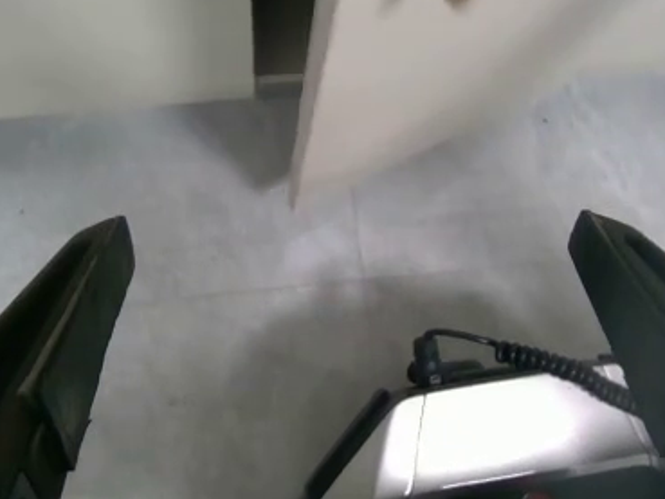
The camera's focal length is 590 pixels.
Question: the camera and the point at [18, 99] less than 40 inches apart?
a: Yes
b: No
Answer: a

Question: For this image, determine the depth of the point at [256, 321].
a: 4.0 inches
b: 15.1 inches
c: 29.5 inches
d: 7.8 inches
Answer: c

Question: Of the point at [209, 35] and the point at [656, 157], which sits deeper in the scene?
a: the point at [209, 35]
b: the point at [656, 157]
Answer: b

Question: If I drew a straight line from the point at [213, 361] to the point at [209, 35], how long would it be?
a: 4.5 inches
b: 8.5 inches
c: 15.9 inches
d: 2.4 inches
Answer: c

Question: So how far away from us is the point at [213, 361] in this picture?
a: 17.4 inches
b: 10.4 inches
c: 29.0 inches
Answer: c

